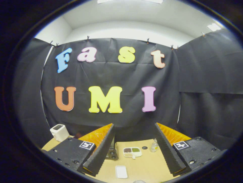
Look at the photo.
Operator: Give me the depth of the point at x=157, y=59. Answer in a sentence.
Robot: The point at x=157, y=59 lies at roughly 83.0 centimetres from the camera.
Operator: Find the depth of the point at x=176, y=67. Tell me briefly.
Robot: The point at x=176, y=67 sits 81.5 centimetres from the camera.
Operator: Please tell me the depth of the point at x=117, y=67 as seen from the camera. Answer in a sentence.
Robot: From where the picture was taken, the point at x=117, y=67 is about 84.4 centimetres away.
Operator: The point at x=149, y=104 is how far from the camera? Answer in a sentence.
Robot: The range from the camera to the point at x=149, y=104 is 81.5 centimetres.
Operator: The point at x=172, y=88 is how far from the point at x=176, y=67? Answer in a sentence.
Robot: In the real scene, the point at x=176, y=67 and the point at x=172, y=88 are separated by 34.3 centimetres, point to point.
Operator: What distance is the point at x=179, y=128 from the camera at? Answer in a sentence.
Robot: The estimated depth of the point at x=179, y=128 from the camera is 71.3 centimetres.
Operator: Is the point at x=104, y=54 more distant from the camera than 200 centimetres?
Robot: no
Operator: Find the depth of the point at x=172, y=88. Use a full sentence.
Robot: The distance from the camera to the point at x=172, y=88 comes out to 81.3 centimetres.
